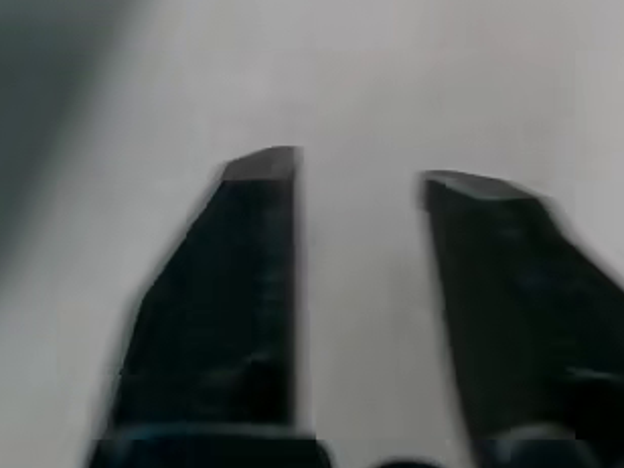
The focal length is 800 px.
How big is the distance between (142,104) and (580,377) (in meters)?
0.104

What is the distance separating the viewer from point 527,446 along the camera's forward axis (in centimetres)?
6.6

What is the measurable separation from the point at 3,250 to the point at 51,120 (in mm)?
25

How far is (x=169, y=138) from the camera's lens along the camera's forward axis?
0.491ft

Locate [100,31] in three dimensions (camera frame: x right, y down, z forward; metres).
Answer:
(-0.041, -0.039, 0.151)

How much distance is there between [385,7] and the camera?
18.0cm

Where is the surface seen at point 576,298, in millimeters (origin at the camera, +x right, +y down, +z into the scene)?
(25, 6, 76)

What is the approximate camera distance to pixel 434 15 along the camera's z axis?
0.604 feet

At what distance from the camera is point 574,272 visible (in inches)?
3.12

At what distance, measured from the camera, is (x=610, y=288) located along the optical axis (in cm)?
7.8

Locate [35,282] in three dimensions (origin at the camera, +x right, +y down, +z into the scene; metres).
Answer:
(-0.046, 0.008, 0.136)

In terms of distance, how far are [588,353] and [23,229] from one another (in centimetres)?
9.9

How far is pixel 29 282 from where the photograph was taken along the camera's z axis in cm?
13.5

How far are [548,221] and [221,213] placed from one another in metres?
0.035

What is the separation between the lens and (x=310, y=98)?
0.163 metres

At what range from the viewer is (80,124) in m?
0.144

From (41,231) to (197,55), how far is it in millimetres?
47
